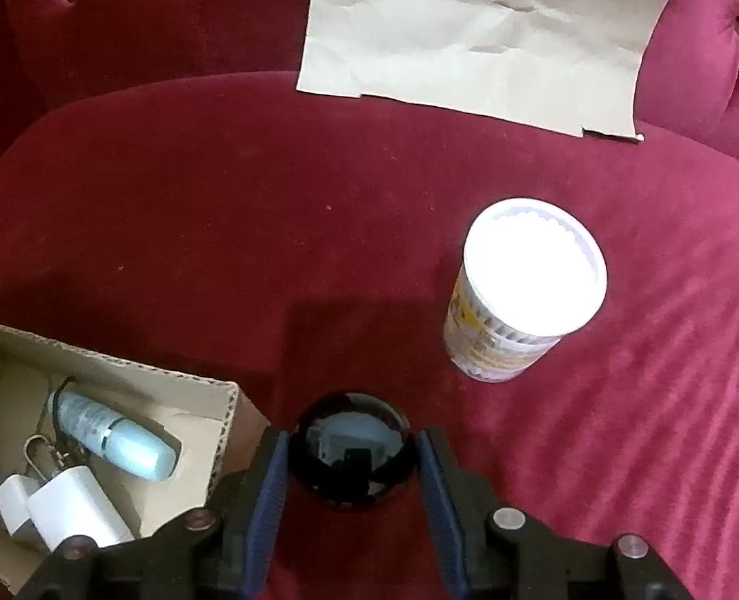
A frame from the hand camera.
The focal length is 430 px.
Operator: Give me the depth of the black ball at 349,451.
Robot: about 10.7 cm
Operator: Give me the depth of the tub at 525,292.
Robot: about 15.5 cm
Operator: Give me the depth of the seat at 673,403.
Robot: about 20.5 cm
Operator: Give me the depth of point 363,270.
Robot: about 24.7 cm
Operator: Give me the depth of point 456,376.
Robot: about 21.7 cm
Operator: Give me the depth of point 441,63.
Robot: about 31.8 cm
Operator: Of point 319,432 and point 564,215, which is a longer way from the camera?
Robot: point 564,215
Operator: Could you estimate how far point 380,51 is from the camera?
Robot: about 31.7 cm
